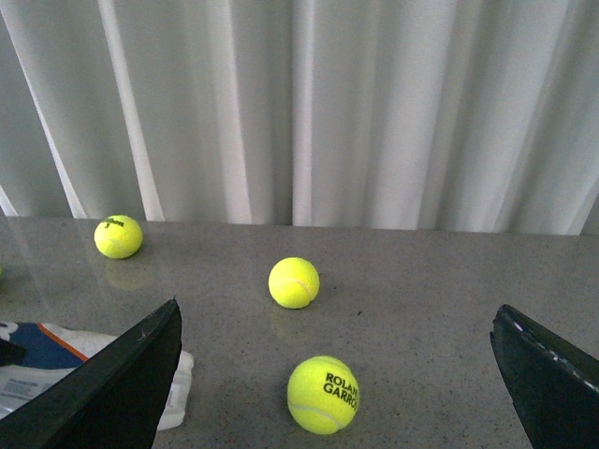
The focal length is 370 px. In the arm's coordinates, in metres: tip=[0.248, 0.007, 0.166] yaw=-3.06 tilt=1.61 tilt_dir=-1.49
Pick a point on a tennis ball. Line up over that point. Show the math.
Tennis ball: at (323, 392)
Going straight down, the gripper lands: below the picture
Gap right in the picture ≈ 0.006 m
Gap up in the picture ≈ 0.147 m
Picture right, in the arm's axes = (cos(yaw), sin(yaw)) = (cos(-3.06), sin(-3.06)) = (-0.997, -0.082)
Picture up, in the arm's axes = (-sin(yaw), cos(yaw)) = (0.082, -0.997)
Move = gap right × picture right + gap up × picture up = 0.006 × (-0.997, -0.082) + 0.147 × (0.082, -0.997) = (0.006, -0.147) m
Target = tip + move = (0.248, 0.007) + (0.006, -0.147) = (0.254, -0.140) m
Distance to move = √(0.006² + (-0.147)²) = 0.147 m
Already lined up (within 0.02 m)? 0.147 ≥ 0.02, so no
